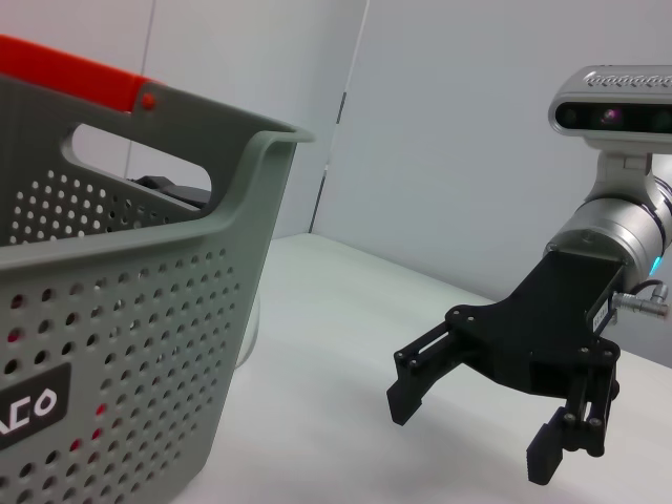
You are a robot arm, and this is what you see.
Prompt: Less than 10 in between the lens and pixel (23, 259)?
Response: yes

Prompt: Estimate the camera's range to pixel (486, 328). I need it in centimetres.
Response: It's about 35.4 cm away.

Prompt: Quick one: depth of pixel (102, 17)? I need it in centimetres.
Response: Somewhere near 49.6 cm.

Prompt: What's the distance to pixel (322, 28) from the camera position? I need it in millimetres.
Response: It's about 789 mm away.

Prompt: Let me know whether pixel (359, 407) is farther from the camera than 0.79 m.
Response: no

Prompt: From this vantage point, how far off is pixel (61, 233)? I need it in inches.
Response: The camera is 16.0 in from pixel (61, 233).

